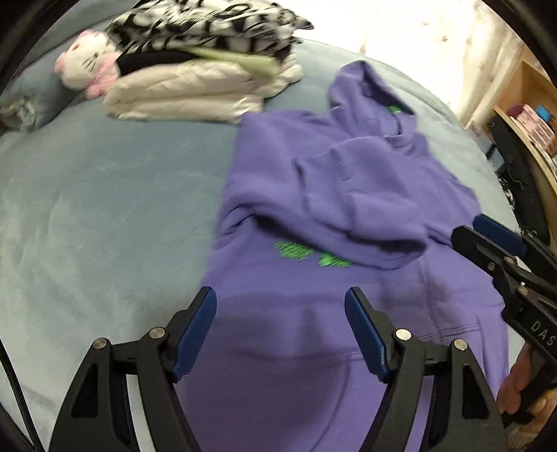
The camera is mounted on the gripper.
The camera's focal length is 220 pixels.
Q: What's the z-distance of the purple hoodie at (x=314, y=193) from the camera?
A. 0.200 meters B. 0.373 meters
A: A.
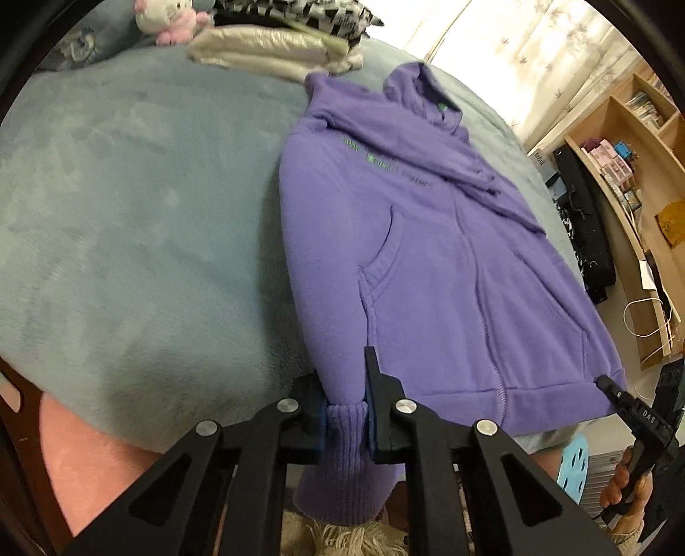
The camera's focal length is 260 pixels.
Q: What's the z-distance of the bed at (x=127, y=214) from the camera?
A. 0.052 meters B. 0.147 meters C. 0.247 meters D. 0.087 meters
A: B.
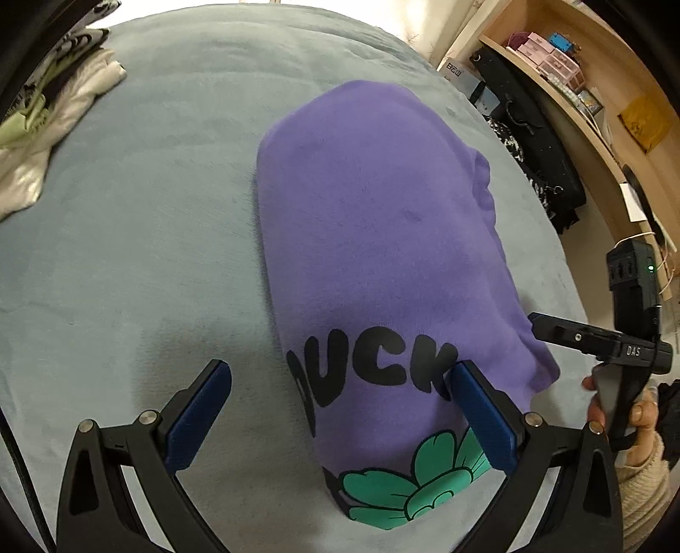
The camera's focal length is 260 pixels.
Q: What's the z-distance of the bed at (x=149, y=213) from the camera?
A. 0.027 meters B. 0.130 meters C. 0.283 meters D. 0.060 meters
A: B.
